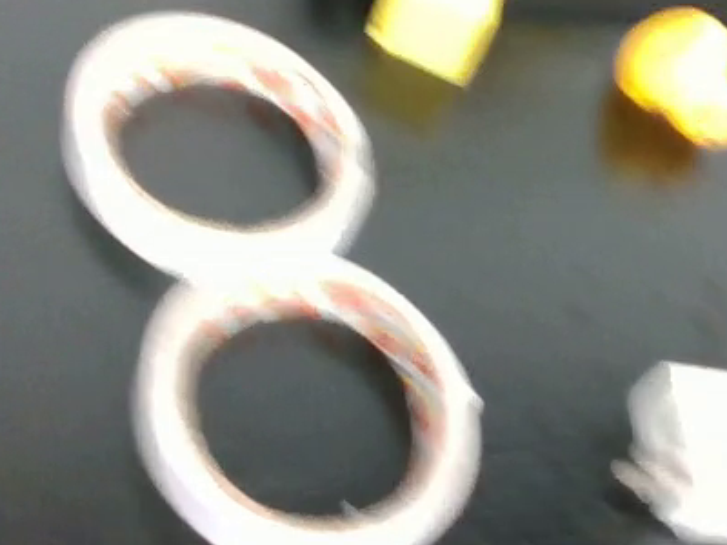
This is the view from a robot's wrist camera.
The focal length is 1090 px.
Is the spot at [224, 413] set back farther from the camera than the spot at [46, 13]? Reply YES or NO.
NO.
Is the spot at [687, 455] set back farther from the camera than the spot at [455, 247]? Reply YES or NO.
NO.
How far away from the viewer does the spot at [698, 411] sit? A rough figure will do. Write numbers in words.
Thirty-six centimetres.
